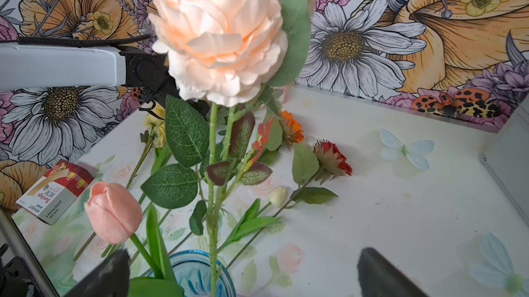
- claw alignment to the vase at x=200, y=276 (inches; count right and up as positive): [-1.7, -5.7]
- fingertip approach offset of the vase at x=200, y=276 (inches): 3.3
